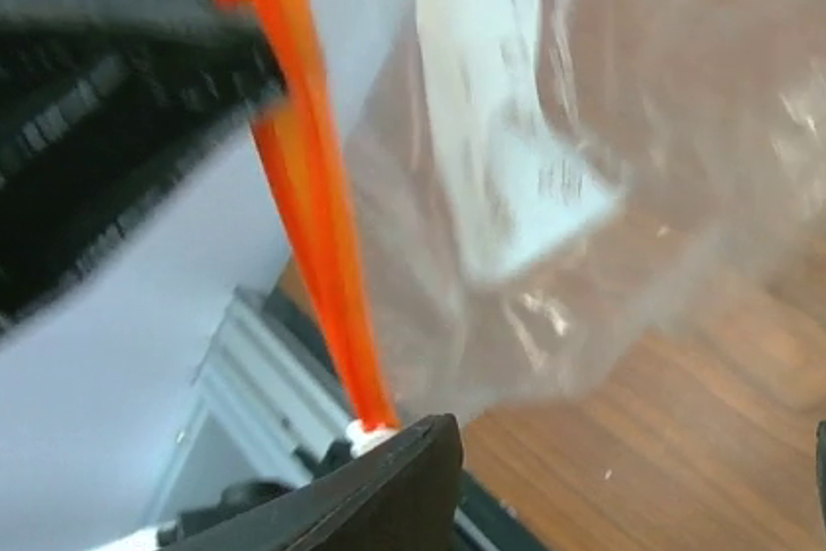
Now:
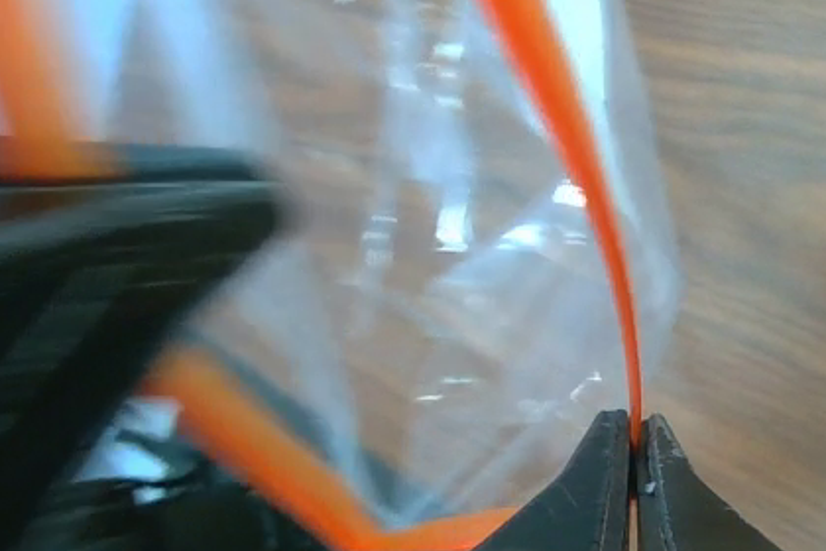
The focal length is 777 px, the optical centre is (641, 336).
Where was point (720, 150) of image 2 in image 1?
out of view
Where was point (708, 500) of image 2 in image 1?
on the gripper
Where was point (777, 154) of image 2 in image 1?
out of view
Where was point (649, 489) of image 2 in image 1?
on the gripper
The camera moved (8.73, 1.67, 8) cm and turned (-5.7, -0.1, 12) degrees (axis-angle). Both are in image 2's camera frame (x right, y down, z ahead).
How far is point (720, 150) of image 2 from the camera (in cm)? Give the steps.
Match in image 1: out of view, so can't triangulate
Depth: about 28.8 cm
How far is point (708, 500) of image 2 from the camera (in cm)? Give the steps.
Match in image 1: it moves with the camera, so can't triangulate
Depth: about 9.9 cm
